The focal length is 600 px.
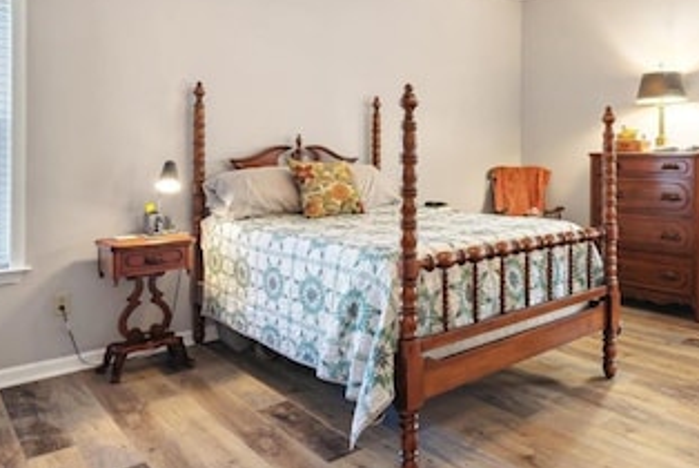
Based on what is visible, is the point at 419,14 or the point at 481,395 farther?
the point at 419,14

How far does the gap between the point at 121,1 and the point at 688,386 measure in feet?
12.3

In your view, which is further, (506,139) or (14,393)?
(506,139)

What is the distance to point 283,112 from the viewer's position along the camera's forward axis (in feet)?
13.8

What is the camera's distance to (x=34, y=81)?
133 inches

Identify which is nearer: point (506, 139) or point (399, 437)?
point (399, 437)

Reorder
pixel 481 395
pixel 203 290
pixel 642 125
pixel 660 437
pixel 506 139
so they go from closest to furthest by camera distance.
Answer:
pixel 660 437 < pixel 481 395 < pixel 203 290 < pixel 642 125 < pixel 506 139

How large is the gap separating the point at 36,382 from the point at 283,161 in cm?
185

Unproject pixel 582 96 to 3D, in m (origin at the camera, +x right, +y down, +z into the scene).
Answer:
(2.11, -1.23, 5.09)

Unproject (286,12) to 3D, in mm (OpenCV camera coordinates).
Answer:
(-412, -1537, 4116)

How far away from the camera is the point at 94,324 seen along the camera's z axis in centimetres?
371

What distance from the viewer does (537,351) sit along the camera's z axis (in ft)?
9.20

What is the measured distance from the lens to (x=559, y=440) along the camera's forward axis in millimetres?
2526

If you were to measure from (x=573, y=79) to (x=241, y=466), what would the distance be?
4268 mm

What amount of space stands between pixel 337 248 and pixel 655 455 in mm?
1540

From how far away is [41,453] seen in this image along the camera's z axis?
2701mm

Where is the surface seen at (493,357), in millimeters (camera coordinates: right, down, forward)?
(641, 529, 2620)

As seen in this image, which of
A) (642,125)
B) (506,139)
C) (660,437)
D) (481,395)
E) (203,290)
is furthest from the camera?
(506,139)

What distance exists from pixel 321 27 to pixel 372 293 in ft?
8.35

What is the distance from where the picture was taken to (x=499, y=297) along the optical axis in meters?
2.73

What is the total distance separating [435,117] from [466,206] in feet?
2.91

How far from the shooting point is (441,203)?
495cm

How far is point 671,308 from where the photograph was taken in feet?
14.5
